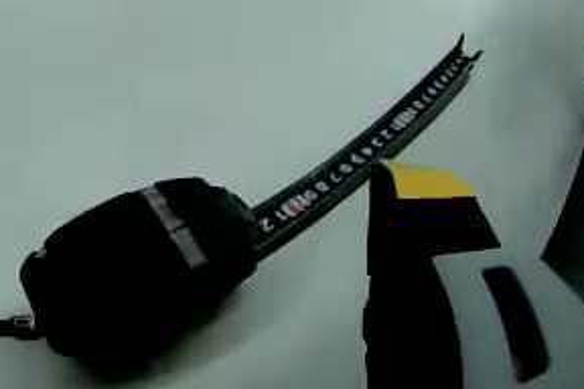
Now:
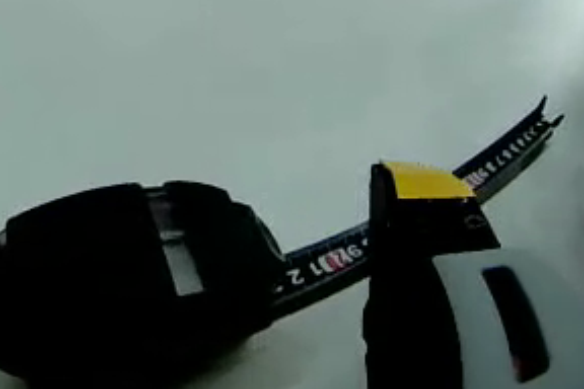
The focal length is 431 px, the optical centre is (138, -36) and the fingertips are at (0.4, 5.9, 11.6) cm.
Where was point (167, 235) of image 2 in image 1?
[171, 226]
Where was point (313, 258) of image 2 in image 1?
[277, 206]
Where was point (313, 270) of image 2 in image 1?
[279, 217]
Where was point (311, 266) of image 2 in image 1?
[277, 213]
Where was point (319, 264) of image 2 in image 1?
[283, 210]
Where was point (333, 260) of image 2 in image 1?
[294, 205]
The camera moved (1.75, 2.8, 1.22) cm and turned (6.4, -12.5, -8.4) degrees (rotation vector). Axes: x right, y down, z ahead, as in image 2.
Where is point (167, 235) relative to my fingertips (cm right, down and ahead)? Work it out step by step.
In image 1: (171, 226)
Lens distortion: too large to triangulate
Estimated depth ≈ 7.4 cm
Right of the camera ≈ 0.6 cm
Down from the camera ≈ 5.5 cm
From the fingertips = (right, down, depth) - fingertips = (0.6, 5.5, 7.4) - (0.4, 5.9, 11.6) = (0.2, -0.4, -4.2) cm
If I closed now, would that point be between the fingertips? maybe
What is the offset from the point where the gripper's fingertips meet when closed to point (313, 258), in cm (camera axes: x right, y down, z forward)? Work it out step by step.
In image 1: (277, 206)
Lens distortion: too large to triangulate
Estimated depth ≈ 13.4 cm
Right of the camera ≈ 7.1 cm
Down from the camera ≈ 11.9 cm
From the fingertips = (right, down, depth) - fingertips = (7.1, 11.9, 13.4) - (0.4, 5.9, 11.6) = (6.7, 6.0, 1.8) cm
If I closed now, would that point be between the fingertips? no
